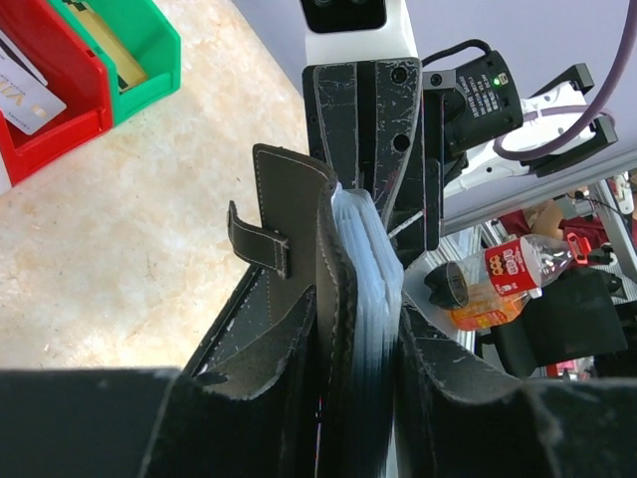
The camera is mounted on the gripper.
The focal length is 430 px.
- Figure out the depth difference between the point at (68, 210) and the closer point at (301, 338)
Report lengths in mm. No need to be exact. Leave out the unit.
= 333
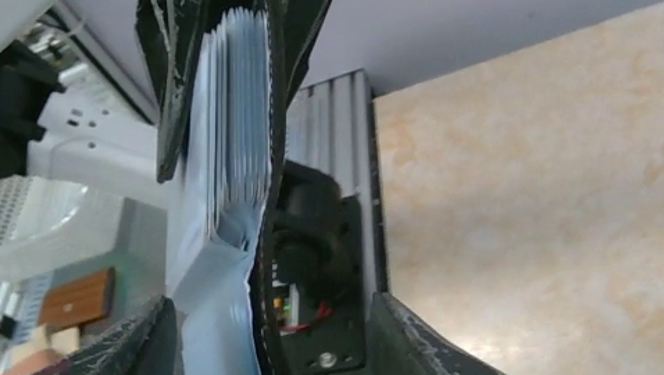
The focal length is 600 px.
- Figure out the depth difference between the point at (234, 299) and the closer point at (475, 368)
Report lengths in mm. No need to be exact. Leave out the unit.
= 48
